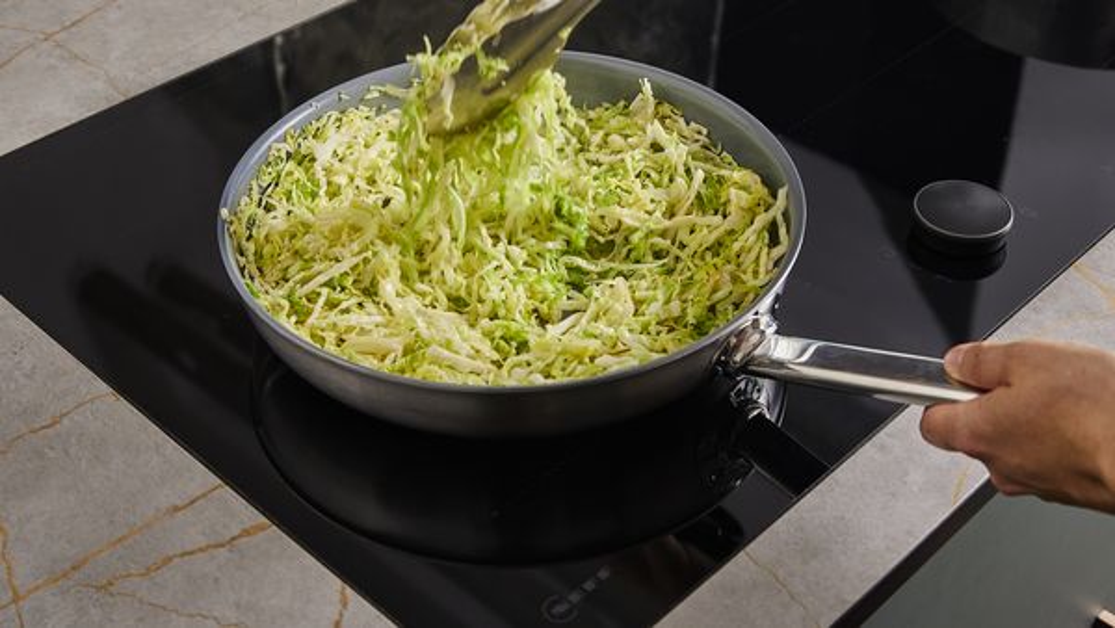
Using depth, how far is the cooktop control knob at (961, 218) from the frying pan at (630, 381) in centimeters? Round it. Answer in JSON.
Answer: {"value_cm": 27}
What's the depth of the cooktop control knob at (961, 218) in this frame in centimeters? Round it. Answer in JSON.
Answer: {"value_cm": 108}
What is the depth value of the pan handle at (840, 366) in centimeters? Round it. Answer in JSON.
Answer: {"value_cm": 90}
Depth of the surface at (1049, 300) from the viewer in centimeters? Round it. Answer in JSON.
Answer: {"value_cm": 104}
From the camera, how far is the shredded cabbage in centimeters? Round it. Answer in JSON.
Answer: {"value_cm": 102}
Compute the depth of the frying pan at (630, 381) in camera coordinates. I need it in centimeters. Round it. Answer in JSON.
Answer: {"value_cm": 89}
